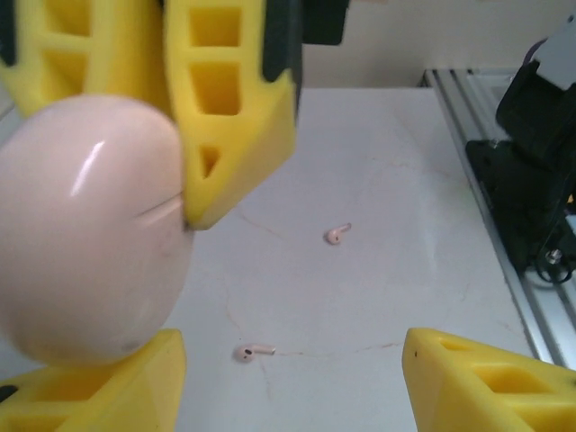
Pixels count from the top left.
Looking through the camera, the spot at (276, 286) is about 13.7 in away.
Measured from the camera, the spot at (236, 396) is 11.1 in away.
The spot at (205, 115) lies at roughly 2.8 in from the camera.
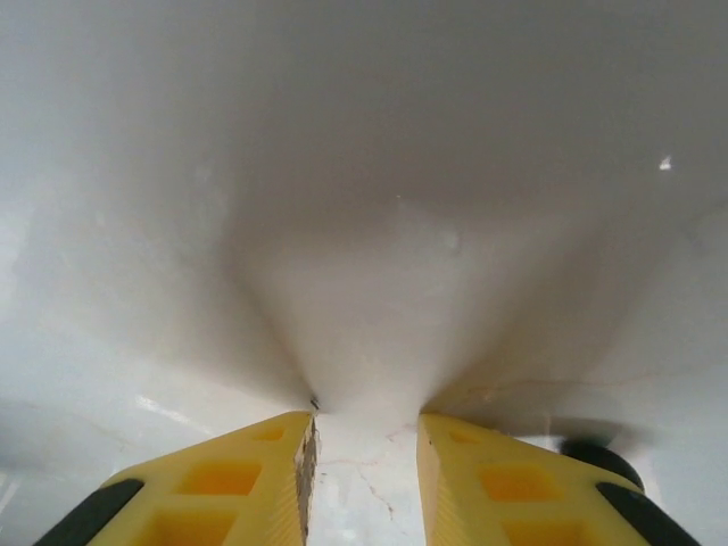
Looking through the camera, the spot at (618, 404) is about 3.0 in away.
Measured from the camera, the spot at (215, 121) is 1.9 in away.
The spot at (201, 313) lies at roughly 2.9 in from the camera.
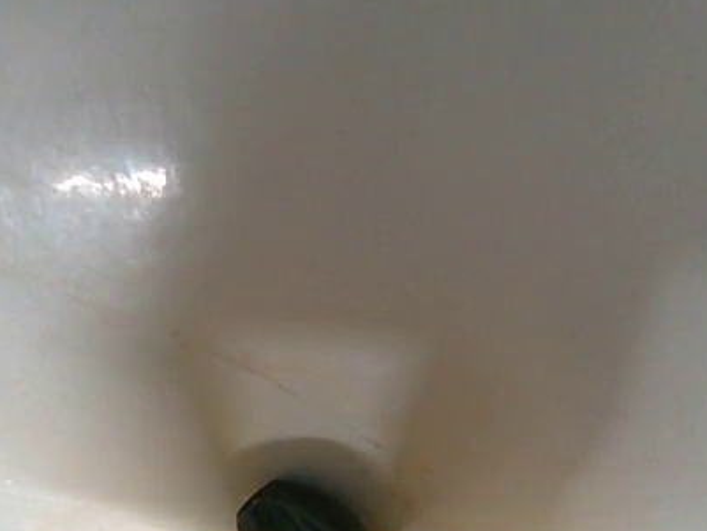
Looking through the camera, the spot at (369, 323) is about 2.5 in away.
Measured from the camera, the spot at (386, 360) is 2.7 in away.
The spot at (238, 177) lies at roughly 2.2 in from the camera.
